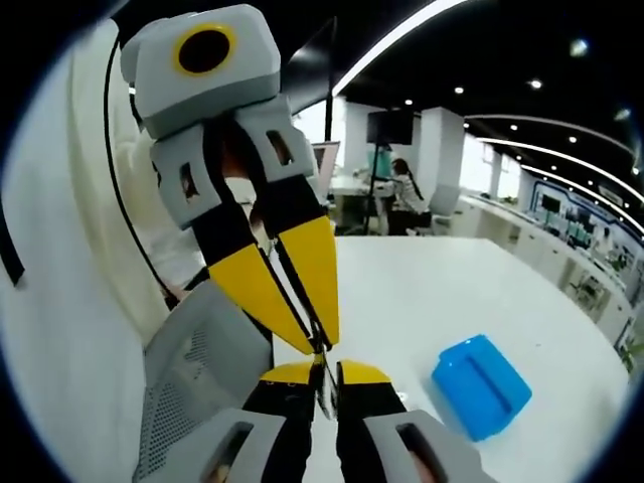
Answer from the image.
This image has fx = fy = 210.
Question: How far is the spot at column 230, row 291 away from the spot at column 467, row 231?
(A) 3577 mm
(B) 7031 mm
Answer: (A) 3577 mm

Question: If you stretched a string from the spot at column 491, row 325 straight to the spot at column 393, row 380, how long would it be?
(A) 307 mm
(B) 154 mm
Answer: (A) 307 mm

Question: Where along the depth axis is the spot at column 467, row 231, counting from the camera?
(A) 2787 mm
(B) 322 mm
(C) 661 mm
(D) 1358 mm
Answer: (A) 2787 mm

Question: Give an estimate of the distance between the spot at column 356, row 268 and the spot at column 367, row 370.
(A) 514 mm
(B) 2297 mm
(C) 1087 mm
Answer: (A) 514 mm

